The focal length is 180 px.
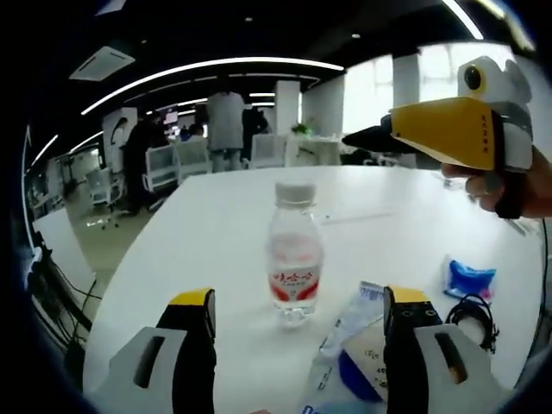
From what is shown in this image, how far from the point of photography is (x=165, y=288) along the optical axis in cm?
22.8

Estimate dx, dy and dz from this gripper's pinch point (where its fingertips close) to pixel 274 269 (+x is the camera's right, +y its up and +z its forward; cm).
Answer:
(-1.4, 0.1, 2.9)

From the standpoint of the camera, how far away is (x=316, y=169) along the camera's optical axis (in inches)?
37.11

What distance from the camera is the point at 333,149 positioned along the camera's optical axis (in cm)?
319.5

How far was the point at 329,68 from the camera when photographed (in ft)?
12.141

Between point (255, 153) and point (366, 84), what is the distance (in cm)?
299.5

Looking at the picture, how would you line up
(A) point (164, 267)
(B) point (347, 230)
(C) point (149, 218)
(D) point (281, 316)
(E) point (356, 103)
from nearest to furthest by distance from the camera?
(D) point (281, 316), (A) point (164, 267), (B) point (347, 230), (C) point (149, 218), (E) point (356, 103)

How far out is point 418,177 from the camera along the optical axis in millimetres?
968

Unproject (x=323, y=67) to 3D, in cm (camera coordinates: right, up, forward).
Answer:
(78.8, 390.8, 376.1)

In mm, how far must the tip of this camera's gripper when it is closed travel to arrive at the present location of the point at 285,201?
60

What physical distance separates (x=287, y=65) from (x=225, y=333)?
535.0 centimetres

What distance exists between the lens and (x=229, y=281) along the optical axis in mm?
264

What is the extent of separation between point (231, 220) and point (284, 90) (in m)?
5.498

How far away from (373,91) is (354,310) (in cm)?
397.2

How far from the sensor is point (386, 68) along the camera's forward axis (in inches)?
90.24

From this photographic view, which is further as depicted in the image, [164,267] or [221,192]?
[221,192]

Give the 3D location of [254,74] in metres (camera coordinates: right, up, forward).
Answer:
(-1.048, 3.707, 3.819)

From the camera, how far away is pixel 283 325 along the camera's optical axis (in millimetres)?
200

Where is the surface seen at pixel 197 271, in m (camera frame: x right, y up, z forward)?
(-0.168, -0.102, 0.275)

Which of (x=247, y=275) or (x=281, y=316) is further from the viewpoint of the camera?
(x=247, y=275)

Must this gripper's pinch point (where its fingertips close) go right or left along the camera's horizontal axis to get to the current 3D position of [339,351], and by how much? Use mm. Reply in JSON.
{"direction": "right", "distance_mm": 53}

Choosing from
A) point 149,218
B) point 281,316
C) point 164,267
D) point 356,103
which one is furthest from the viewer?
point 356,103

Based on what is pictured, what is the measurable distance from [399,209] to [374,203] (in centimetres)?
8.7

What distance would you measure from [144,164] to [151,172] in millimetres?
180

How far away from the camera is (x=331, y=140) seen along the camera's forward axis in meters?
3.123

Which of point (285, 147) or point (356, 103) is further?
point (356, 103)

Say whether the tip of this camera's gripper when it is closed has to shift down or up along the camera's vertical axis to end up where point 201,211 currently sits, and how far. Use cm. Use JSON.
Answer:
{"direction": "up", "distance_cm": 5.3}
